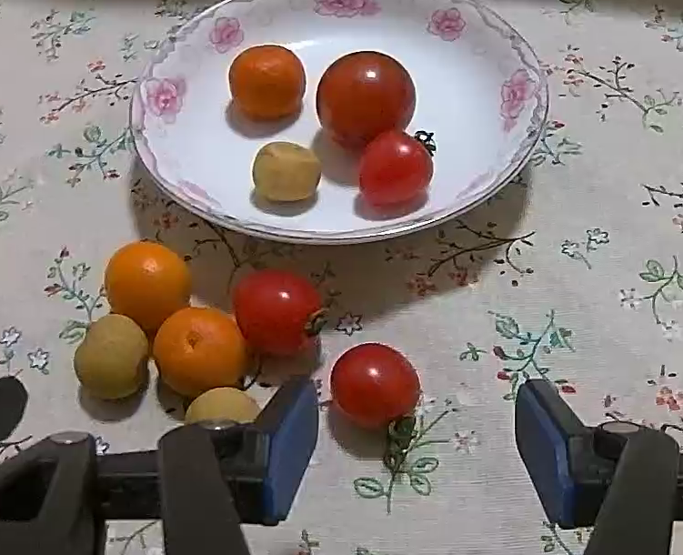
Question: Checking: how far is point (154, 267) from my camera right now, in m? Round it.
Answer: ~0.24 m.

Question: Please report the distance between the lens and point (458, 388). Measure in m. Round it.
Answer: ~0.24 m.

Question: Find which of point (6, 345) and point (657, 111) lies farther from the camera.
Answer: Point (657, 111).

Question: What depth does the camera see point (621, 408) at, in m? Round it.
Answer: ~0.23 m.

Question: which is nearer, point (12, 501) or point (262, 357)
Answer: Point (12, 501).

